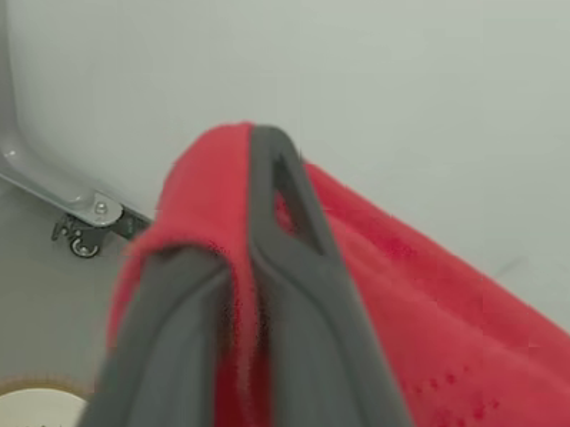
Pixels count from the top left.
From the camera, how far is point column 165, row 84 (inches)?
27.5 inches
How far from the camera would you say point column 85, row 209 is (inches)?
31.2 inches
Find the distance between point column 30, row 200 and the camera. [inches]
35.2 inches
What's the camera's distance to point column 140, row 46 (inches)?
27.2 inches
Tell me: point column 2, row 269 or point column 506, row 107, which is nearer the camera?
Point column 506, row 107
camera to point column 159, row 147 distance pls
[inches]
29.6 inches
